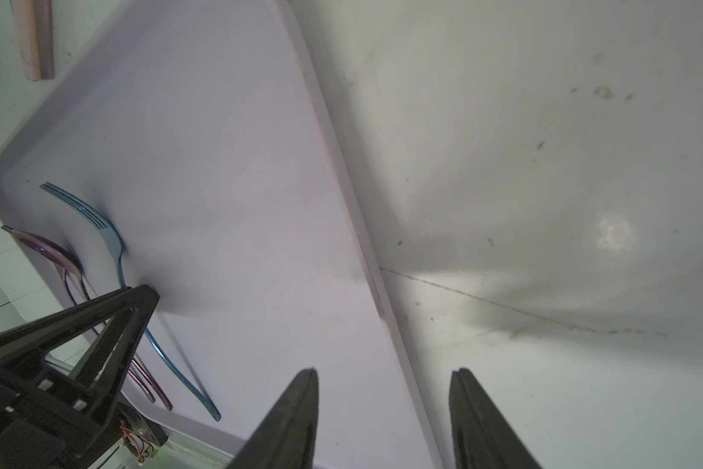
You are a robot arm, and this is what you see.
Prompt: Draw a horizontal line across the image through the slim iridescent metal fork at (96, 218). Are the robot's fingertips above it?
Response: No.

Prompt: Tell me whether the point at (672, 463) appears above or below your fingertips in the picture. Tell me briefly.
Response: In the picture, the point at (672, 463) is below the fingertips.

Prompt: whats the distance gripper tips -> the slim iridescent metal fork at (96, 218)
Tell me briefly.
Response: The separation between the fingertips and the slim iridescent metal fork at (96, 218) measures 0.227 meters.

